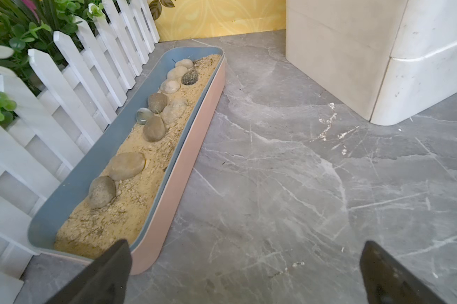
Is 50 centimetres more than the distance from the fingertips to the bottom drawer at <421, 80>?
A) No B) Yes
B
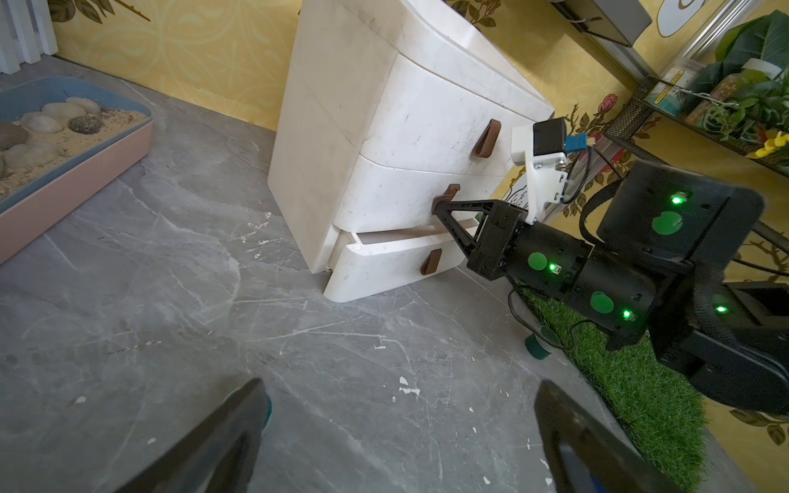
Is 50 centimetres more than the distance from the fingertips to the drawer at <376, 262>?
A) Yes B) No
A
